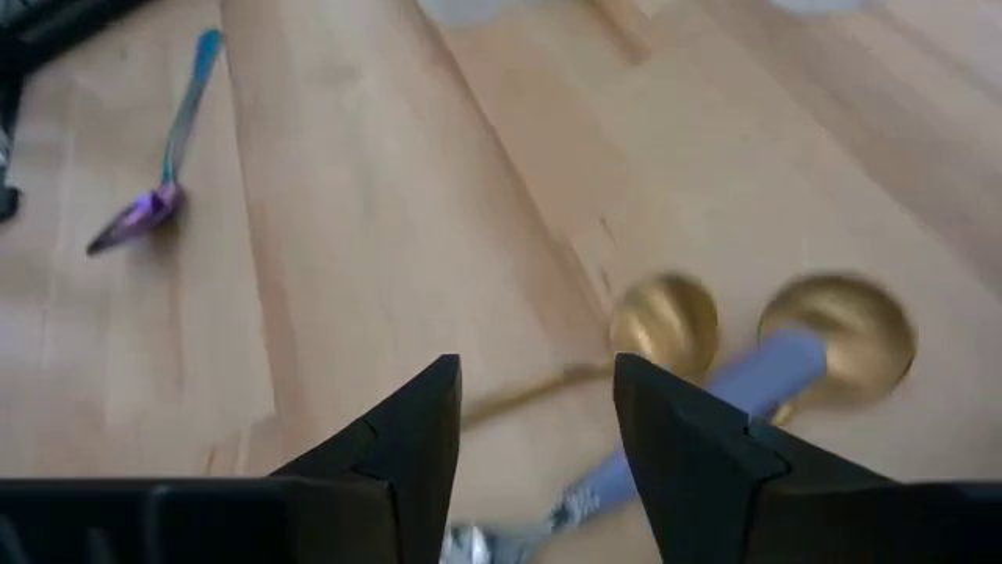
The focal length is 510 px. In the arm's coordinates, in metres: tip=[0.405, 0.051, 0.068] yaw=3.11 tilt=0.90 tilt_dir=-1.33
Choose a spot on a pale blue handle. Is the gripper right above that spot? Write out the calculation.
Pale blue handle: at (752, 376)
Where the gripper would land: (599, 442)
Offset right in the picture ≈ 0.052 m
Offset up in the picture ≈ 0.015 m
Picture right, in the arm's axes = (cos(yaw), sin(yaw)) = (cos(3.11), sin(3.11)) = (-1.000, 0.032)
Picture up, in the arm's axes = (-sin(yaw), cos(yaw)) = (-0.032, -1.000)
Move = offset right × picture right + offset up × picture up = 0.052 × (-1.000, 0.032) + 0.015 × (-0.032, -1.000) = (-0.052, -0.013) m
New position = tip + move = (0.405, 0.051) + (-0.052, -0.013) = (0.353, 0.038) m
Distance to move = √((-0.052)² + (-0.013)²) = 0.054 m
Lined up (within 0.02 m)? 0.054 ≥ 0.02, so no
